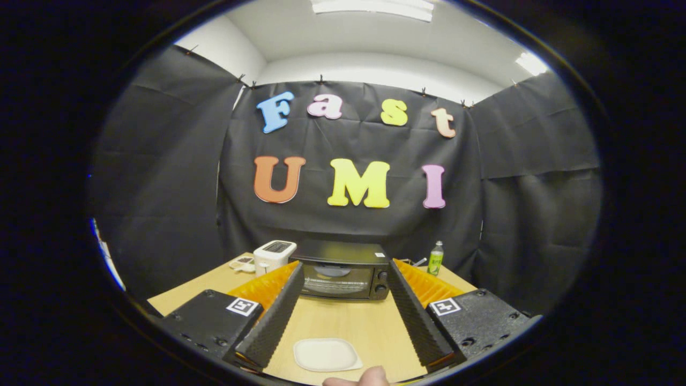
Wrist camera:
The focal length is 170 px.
Q: Could you estimate how far the wooden worktop @ (343, 322) is from the camera? [mm] Roughly is fine. Digits only.
A: 371
Q: Which is closer to the camera if you compare point (268, 227) and point (435, 83)?
A: point (268, 227)
Q: How far is point (407, 280) from where the picture was taken? [mm] Roughly is fine. Digits only.
A: 104
Q: depth check: point (239, 215) vs point (354, 247), which is farther
A: point (239, 215)
Q: Camera distance of point (371, 306)? [mm] Roughly is fine. Digits only.
A: 463
Q: What's the z-distance of point (301, 70) from the camera? [mm] Roughly is fine. Digits only.
A: 1016
